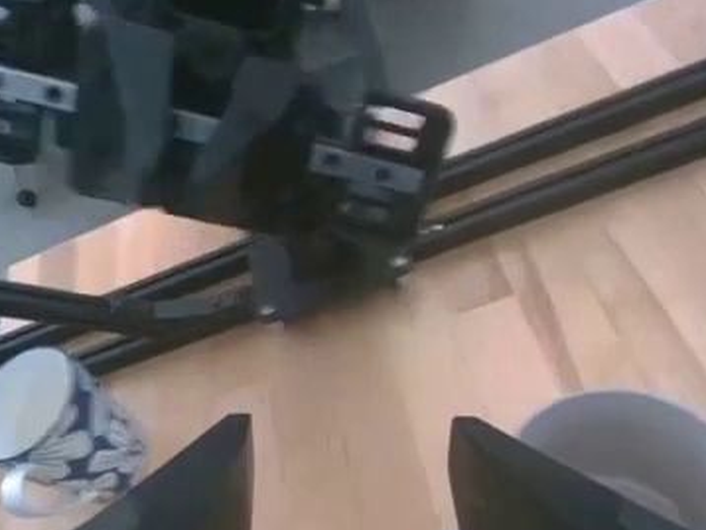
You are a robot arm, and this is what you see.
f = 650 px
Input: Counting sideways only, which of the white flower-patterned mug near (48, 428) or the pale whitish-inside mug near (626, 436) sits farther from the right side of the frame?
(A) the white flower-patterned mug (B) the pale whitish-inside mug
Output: (A)
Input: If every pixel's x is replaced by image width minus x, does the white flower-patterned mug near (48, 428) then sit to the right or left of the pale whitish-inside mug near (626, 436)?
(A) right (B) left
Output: (A)
